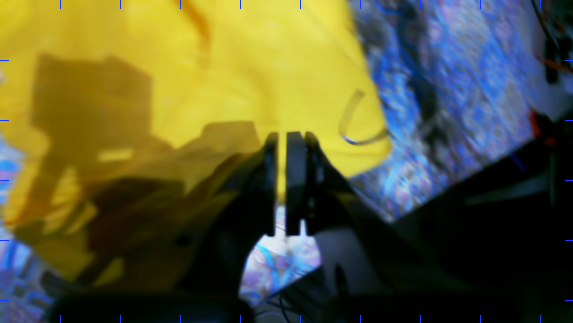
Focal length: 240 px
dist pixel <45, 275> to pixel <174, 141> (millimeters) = 107
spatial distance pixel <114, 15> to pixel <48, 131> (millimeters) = 79
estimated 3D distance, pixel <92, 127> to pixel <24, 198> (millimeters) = 53
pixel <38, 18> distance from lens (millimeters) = 131
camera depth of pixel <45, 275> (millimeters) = 140
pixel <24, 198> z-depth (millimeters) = 136
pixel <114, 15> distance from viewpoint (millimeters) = 145
